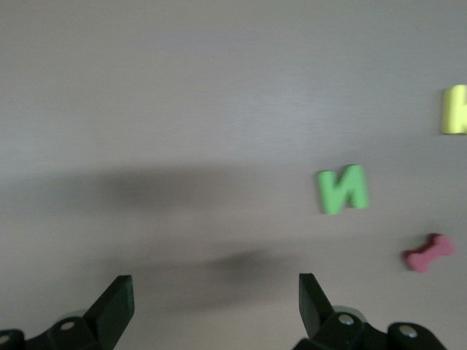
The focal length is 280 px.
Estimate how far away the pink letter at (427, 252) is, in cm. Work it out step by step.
Real size ≈ 3.5 cm
Edges: (407, 266), (448, 239)
Size in pixels = √((448 - 407)² + (266 - 239)²) = 49 px
Depth = focal length × real size / size in pixels = 280 × 3.5 / 49 = 20.0 cm
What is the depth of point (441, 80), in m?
0.20
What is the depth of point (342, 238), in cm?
20.8
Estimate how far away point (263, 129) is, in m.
0.20
